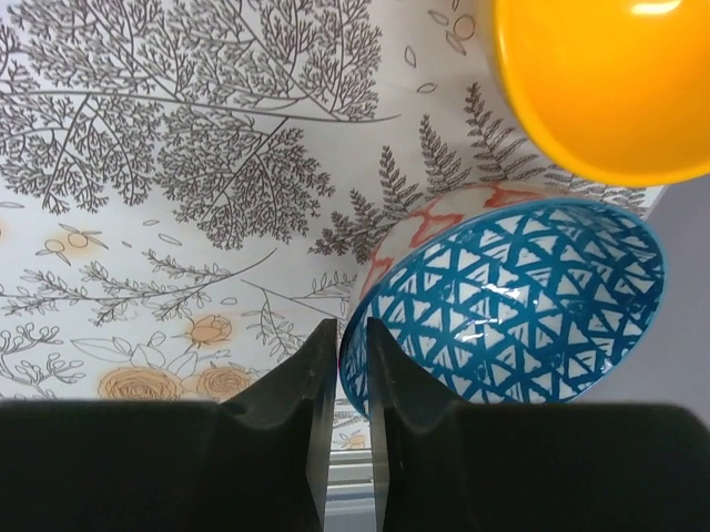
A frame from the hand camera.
Has the surface at (137, 387) got more than 40 centimetres of space between it and the camera?
A: No B: Yes
-> A
How much deeper does the surface at (443, 146) sit in the image than the surface at (468, 413)?
A: 2.9 centimetres B: 4.8 centimetres C: 13.3 centimetres D: 8.0 centimetres
-> C
Distance of the surface at (442, 94) from camera < 24 centimetres?
A: Yes B: No
-> A
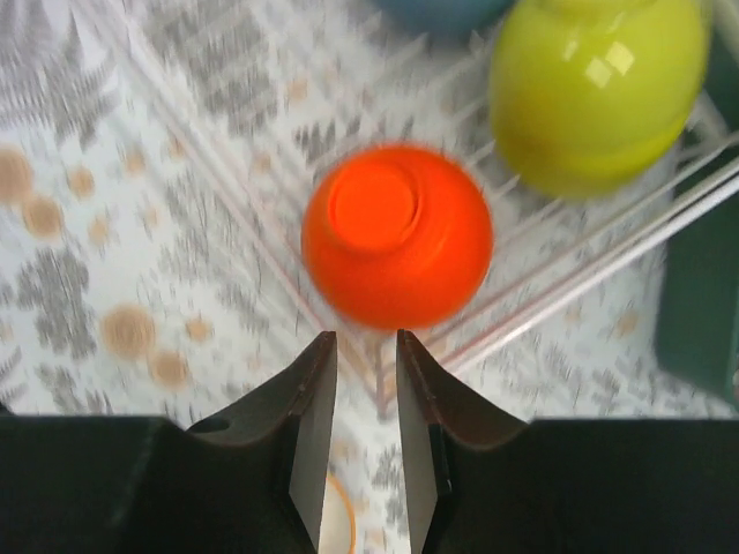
Has the surface at (71, 285) got more than 60 centimetres of space between it and the camera?
A: No B: Yes
-> A
Distance of the surface at (445, 360) from camera < 40 centimetres?
A: No B: Yes
-> B
